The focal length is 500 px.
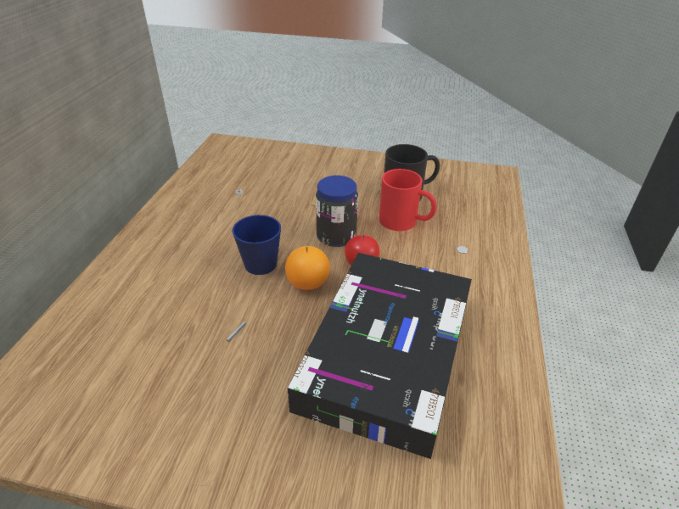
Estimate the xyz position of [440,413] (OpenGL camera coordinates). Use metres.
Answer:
(0.117, -0.185, -0.577)

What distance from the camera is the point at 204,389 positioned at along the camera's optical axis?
0.661m

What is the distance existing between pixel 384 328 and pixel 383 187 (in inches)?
12.74

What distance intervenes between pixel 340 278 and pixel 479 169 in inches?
19.35

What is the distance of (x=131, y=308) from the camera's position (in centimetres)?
77.5

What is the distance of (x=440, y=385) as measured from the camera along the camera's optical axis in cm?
60.7

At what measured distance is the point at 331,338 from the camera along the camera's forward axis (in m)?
0.663

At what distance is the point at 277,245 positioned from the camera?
0.821 meters

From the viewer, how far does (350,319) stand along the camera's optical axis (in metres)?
0.690

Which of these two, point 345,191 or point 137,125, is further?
point 137,125

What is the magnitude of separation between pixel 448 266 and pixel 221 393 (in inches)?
17.13

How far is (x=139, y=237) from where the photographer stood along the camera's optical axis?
916 mm

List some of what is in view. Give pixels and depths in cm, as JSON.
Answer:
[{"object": "jar", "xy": [336, 210], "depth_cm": 84.5}, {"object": "cup", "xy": [260, 252], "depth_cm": 79.8}, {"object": "mug", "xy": [402, 200], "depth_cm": 89.8}, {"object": "box", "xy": [384, 354], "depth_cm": 64.3}]

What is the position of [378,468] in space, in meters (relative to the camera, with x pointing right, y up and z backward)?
(0.046, -0.251, -0.580)

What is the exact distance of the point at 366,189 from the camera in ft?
3.462

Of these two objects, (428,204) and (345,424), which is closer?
(345,424)

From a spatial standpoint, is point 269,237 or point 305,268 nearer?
point 305,268

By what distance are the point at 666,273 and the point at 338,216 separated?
209.5 centimetres
